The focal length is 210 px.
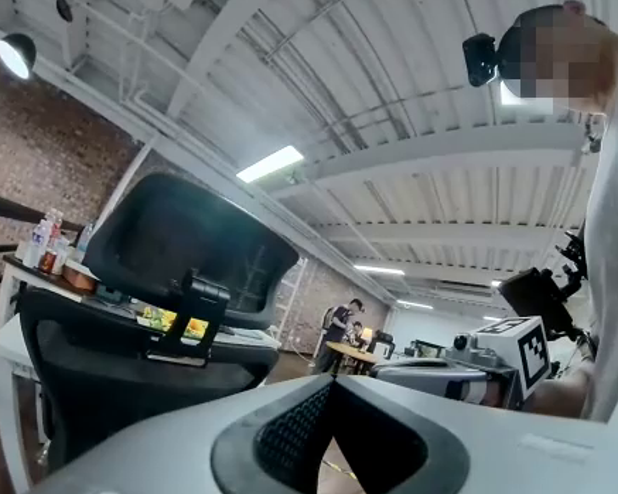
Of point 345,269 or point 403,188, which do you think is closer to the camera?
point 403,188

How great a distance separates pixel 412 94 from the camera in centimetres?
153.6

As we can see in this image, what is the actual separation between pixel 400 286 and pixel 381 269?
755 mm

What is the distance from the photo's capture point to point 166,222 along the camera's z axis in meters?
0.274

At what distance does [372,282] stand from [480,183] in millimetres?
3337

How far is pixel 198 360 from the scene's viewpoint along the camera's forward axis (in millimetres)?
288

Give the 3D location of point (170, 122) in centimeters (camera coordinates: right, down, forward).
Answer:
(-179.3, -164.4, 237.9)

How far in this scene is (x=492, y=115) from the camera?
1.299m

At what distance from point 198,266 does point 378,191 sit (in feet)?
9.924

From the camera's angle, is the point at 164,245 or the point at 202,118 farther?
the point at 202,118

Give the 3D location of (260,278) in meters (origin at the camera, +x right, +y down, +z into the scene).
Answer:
(-0.090, 0.057, 0.389)

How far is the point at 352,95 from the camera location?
5.916ft

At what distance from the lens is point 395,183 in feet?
8.737

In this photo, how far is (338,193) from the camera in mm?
3405

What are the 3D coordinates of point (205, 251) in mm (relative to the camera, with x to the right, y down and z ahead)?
(-156, 4, 308)

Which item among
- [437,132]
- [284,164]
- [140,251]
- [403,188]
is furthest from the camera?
[403,188]

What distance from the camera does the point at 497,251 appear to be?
110.98 inches

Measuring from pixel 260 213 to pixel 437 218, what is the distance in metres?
2.999

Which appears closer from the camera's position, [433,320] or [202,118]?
[202,118]

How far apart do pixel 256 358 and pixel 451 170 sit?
8.535 ft

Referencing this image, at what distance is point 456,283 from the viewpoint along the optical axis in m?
3.933

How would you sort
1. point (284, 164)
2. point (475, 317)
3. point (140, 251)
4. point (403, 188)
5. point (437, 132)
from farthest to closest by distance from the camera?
point (475, 317) > point (403, 188) > point (284, 164) > point (437, 132) > point (140, 251)

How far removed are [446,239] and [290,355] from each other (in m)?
3.803
